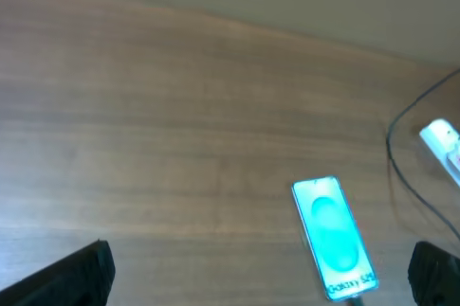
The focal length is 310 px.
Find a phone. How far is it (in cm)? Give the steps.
Position in the image: (339, 252)
Edges: (316, 179), (354, 295)
Apparent size = √((354 − 316)² + (295 − 179)²) = 122 px
Physical size ≈ 14.6 cm
Depth = focal length × physical size / apparent size = 310 × 14.6 / 122 = 37.1 cm
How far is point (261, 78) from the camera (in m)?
0.498
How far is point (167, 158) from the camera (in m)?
0.378
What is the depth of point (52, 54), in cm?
40.8
